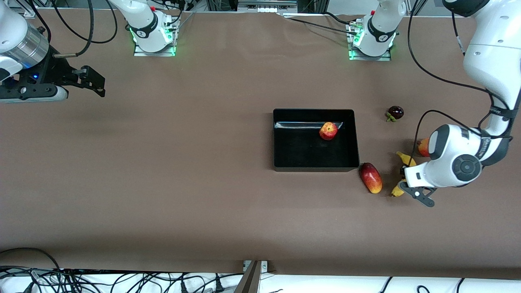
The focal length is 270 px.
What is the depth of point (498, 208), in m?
1.032
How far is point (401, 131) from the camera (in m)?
1.136
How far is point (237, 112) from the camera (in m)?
1.164
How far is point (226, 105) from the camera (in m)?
1.178
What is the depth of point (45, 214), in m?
1.020
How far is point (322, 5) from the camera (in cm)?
207.8
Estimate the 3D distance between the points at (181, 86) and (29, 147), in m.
0.675
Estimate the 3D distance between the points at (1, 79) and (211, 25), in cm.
99.1
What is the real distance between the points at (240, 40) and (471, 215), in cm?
122.5
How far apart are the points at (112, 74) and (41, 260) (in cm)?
79.9
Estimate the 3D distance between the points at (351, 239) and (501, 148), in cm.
54.0
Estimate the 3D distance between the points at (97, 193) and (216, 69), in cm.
72.2
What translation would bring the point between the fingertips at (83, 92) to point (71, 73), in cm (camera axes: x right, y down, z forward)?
4.0, -2.2, -9.8
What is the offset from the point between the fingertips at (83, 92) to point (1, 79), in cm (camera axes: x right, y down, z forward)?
-1.3, 1.6, -19.9
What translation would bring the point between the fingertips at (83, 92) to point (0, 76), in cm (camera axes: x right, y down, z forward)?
-1.1, 1.2, -20.3
